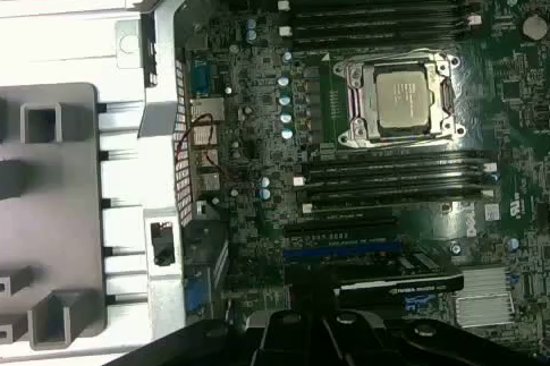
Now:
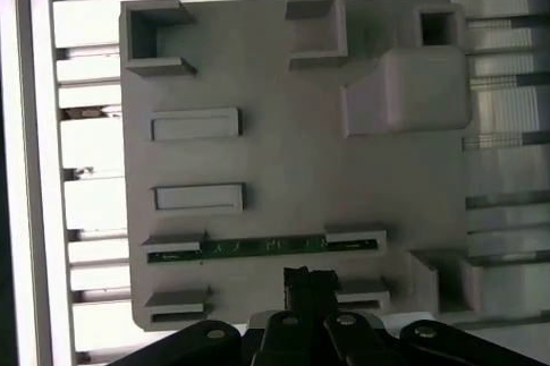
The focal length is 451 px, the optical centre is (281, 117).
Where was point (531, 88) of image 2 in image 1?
hidden
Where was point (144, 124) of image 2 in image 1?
out of view
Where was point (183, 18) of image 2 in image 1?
out of view
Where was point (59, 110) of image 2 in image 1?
out of view
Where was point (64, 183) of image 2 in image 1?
out of view
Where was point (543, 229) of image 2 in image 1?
hidden
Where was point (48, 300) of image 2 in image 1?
out of view
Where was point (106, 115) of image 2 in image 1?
out of view
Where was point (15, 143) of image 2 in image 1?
out of view
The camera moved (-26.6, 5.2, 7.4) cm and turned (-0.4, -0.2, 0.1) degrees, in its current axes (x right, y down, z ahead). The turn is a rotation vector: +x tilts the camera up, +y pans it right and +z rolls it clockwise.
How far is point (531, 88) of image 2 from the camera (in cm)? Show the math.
Same point in image 1: hidden, so can't triangulate
Depth: about 29.9 cm
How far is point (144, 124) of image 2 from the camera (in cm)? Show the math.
Same point in image 1: out of view, so can't triangulate
Depth: about 27.4 cm
